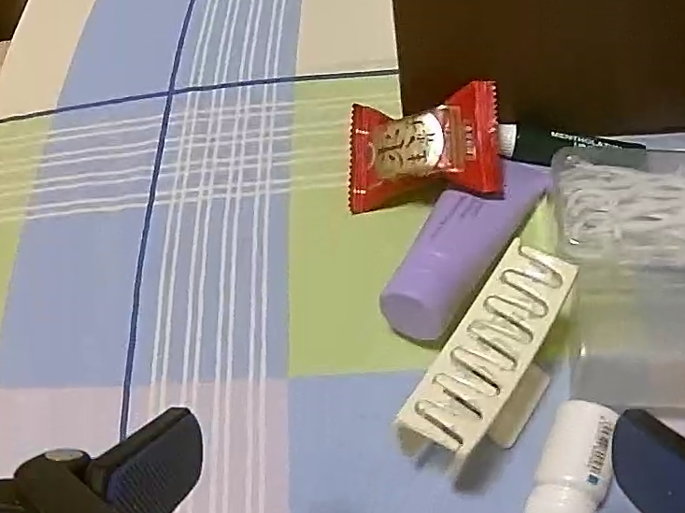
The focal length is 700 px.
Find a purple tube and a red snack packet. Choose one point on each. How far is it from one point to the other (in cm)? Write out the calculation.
Purple tube: at (465, 234), depth ≈ 28.2 cm
Red snack packet: at (449, 141), depth ≈ 29.2 cm
Offset in the image plane ≈ 4.0 cm
Depth offset = 29.2 - 28.2 = 1.0 cm
Straight-line distance = √(offset in the image plane² + depth offset²) = √(4.0² + 1.0²) = 4.1 cm
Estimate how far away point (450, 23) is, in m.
0.273
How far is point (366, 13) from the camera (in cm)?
39.0
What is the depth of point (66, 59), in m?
0.388
